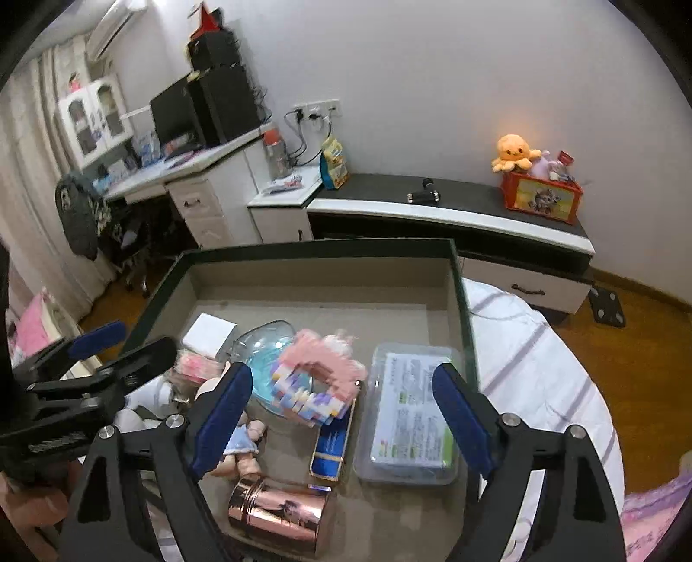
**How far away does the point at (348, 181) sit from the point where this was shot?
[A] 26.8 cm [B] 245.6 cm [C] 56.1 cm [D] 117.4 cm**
[D] 117.4 cm

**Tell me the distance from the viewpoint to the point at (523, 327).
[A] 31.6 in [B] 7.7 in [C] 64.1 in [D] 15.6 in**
[B] 7.7 in

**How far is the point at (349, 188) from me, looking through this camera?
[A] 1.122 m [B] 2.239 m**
[A] 1.122 m

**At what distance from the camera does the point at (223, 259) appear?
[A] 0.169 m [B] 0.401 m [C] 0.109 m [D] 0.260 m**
[D] 0.260 m

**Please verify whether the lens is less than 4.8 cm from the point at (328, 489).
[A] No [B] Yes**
[A] No

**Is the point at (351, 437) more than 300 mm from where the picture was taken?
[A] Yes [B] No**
[B] No

